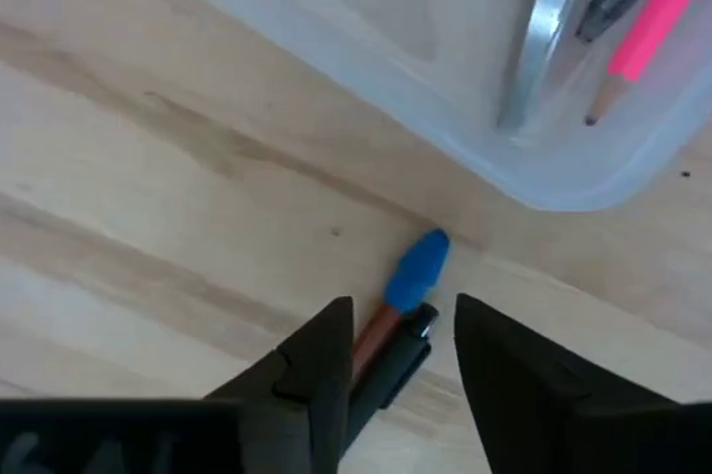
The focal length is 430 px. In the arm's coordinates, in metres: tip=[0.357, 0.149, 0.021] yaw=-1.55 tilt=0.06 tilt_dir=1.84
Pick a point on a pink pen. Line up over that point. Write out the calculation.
Pink pen: at (654, 33)
Going straight down, the gripper lands at: (401, 278)
Offset right in the picture ~ 0.058 m
Offset up in the picture ~ 0.066 m
Picture right, in the arm's axes = (cos(yaw), sin(yaw)) = (cos(-1.55), sin(-1.55)) = (0.021, -1.000)
Picture up, in the arm's axes = (-sin(yaw), cos(yaw)) = (1.000, 0.021)
Move = offset right * picture right + offset up * picture up = 0.058 * (0.021, -1.000) + 0.066 * (1.000, 0.021) = (0.067, -0.057) m
Target = tip + move = (0.357, 0.149) + (0.067, -0.057) = (0.424, 0.092) m
Length of the move = sqrt(0.067**2 + (-0.057)**2) = 0.088 m
Lined up to begin with (within 0.02 m)? 0.088 >= 0.02, so no
